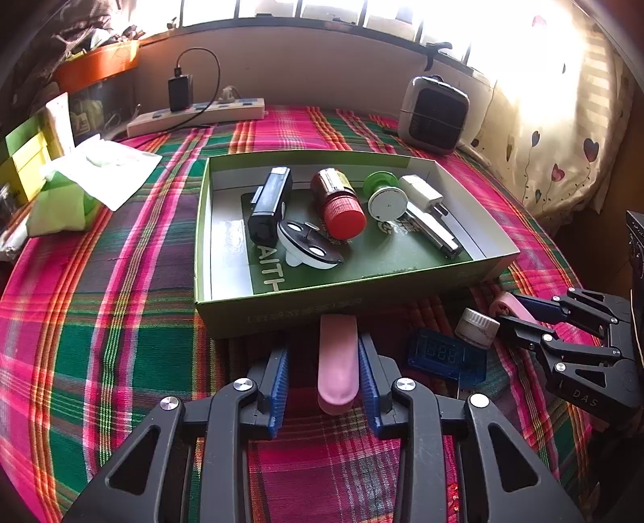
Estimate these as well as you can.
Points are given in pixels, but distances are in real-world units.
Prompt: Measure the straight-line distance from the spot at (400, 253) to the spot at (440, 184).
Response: 5.1 inches

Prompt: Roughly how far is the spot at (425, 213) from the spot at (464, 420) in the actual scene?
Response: 7.4 inches

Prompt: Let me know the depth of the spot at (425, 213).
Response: 8.3 inches

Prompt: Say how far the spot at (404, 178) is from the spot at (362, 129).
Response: 9.3 inches

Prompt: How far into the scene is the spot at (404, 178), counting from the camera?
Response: 8.8 inches

